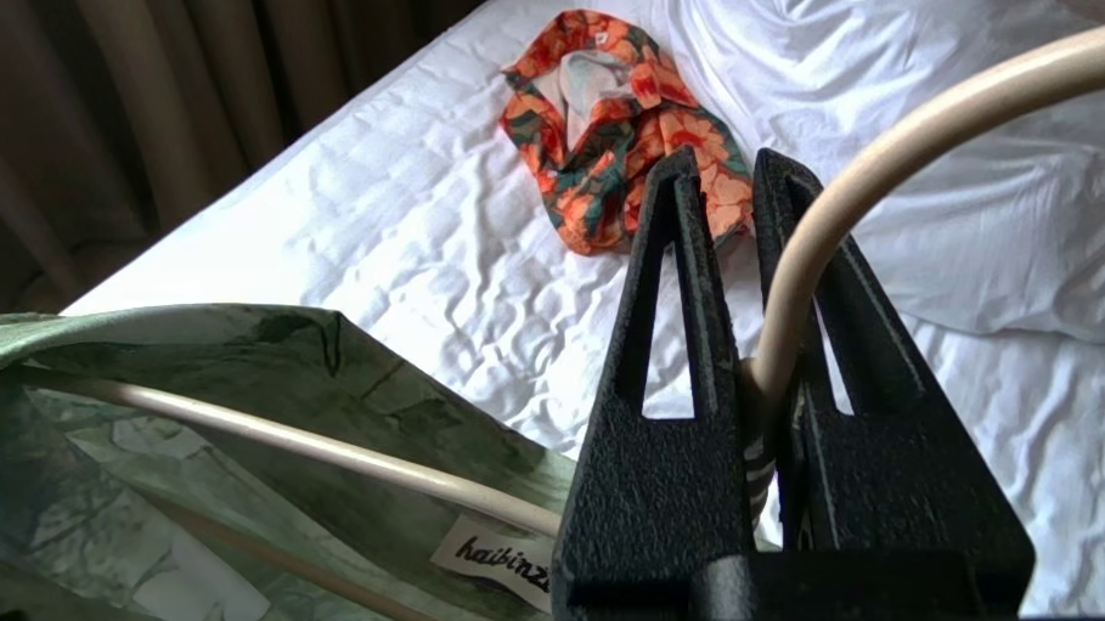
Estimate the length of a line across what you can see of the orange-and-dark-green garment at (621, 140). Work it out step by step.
Real span: about 23.0 cm
Opposite edges: (537, 185), (697, 100)
Span in pixels = sqrt((697 - 537)^2 + (185 - 100)^2) = 181 px
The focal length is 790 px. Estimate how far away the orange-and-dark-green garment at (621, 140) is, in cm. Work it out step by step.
Depth = focal length * real span / span in pixels = 790 * 23.0 / 181 = 100.4 cm
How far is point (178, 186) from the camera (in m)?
1.57
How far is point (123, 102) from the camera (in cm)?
147.2
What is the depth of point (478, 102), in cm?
110.1
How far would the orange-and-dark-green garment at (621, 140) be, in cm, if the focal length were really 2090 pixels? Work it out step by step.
Depth = focal length * real span / span in pixels = 2090 * 23.0 / 181 = 265.6 cm
